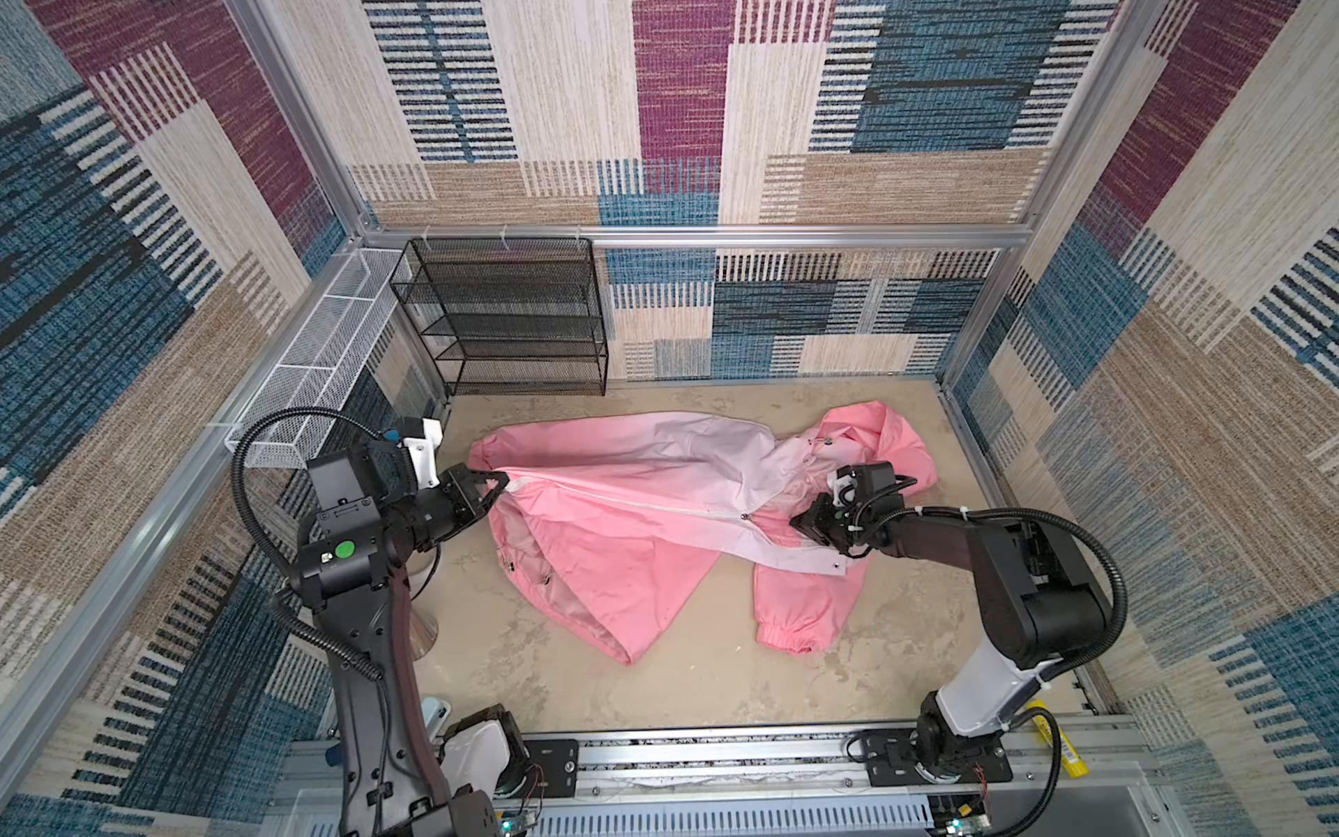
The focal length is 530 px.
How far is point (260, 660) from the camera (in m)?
0.724
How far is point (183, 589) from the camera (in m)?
0.613
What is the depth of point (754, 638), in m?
0.856
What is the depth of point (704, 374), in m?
1.256
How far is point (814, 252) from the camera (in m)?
1.019
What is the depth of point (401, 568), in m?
0.494
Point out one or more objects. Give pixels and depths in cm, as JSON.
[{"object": "black wire shelf rack", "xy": [498, 317], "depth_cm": 111.9}]
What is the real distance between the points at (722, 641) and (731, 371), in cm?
62.1
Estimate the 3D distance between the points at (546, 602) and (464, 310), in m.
0.622
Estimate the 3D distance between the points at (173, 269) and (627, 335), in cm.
72.9
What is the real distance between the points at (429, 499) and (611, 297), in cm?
63.4
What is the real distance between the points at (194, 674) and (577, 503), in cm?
48.8
